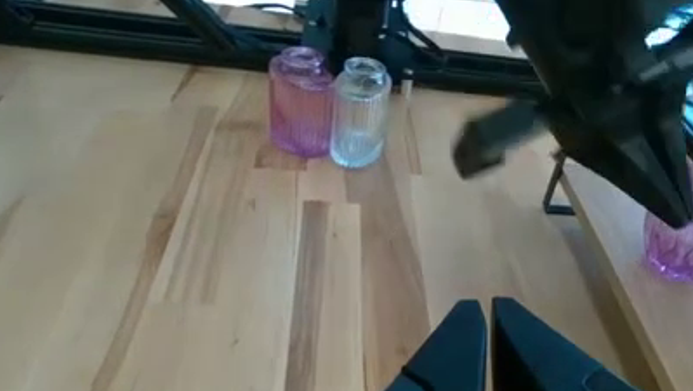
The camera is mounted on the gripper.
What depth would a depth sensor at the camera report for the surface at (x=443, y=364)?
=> 73 mm.
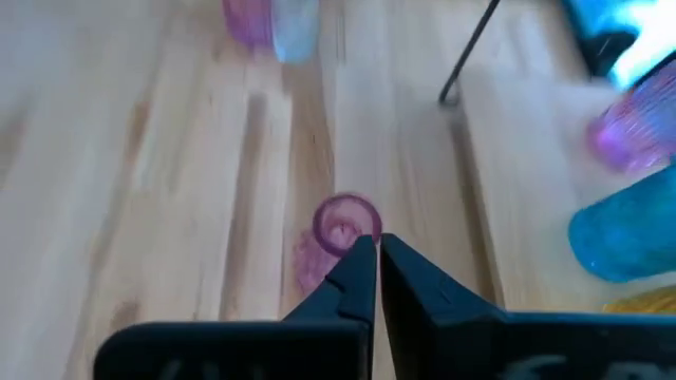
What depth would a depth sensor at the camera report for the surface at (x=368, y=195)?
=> 313 mm.
